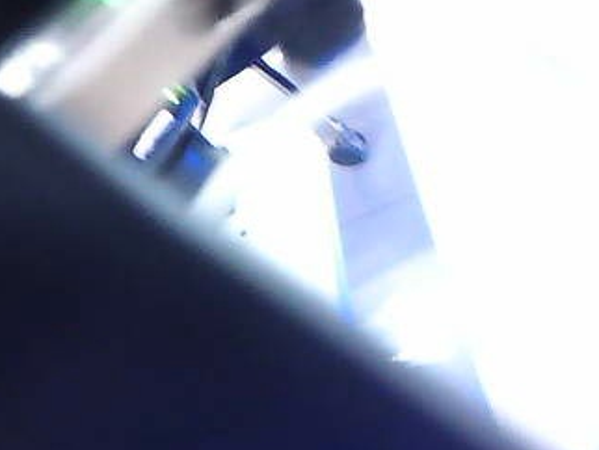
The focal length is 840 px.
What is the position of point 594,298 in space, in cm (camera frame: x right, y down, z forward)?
(13.6, 3.3, 41.7)

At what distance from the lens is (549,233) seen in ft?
1.449

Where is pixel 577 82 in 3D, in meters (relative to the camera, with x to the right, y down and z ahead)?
(0.150, -0.078, 0.473)

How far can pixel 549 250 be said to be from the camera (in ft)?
1.437

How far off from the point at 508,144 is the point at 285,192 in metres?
0.141

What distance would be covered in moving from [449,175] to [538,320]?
99mm

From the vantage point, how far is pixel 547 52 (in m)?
0.491

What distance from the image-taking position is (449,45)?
52.8 cm

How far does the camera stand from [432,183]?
49.0cm

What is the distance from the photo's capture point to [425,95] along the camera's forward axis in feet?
1.709

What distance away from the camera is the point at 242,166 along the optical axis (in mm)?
572

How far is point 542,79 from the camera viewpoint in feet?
1.594

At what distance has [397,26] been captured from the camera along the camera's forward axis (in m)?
0.558

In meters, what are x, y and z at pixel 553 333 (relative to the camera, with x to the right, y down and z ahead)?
(0.118, 0.050, 0.419)
